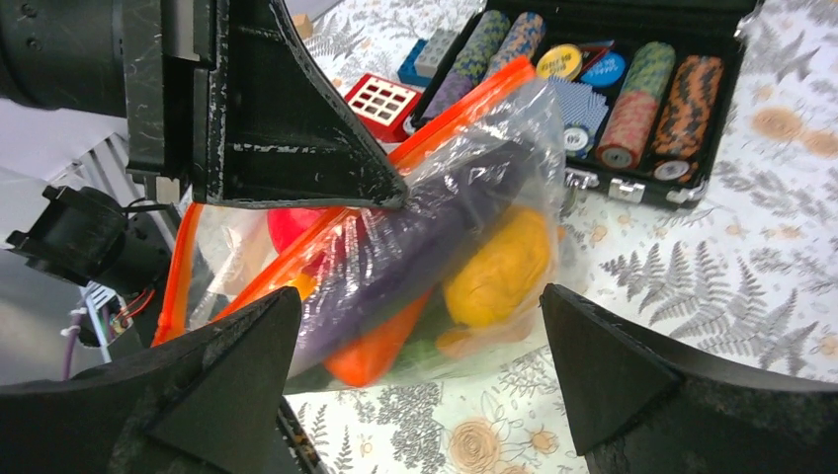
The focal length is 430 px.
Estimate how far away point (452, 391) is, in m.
0.368
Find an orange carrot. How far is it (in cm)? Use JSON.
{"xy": [359, 364], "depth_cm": 19.5}
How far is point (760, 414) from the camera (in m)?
0.053
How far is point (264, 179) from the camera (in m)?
0.170
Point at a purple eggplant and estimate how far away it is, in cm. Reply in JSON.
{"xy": [417, 241], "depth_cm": 19.5}
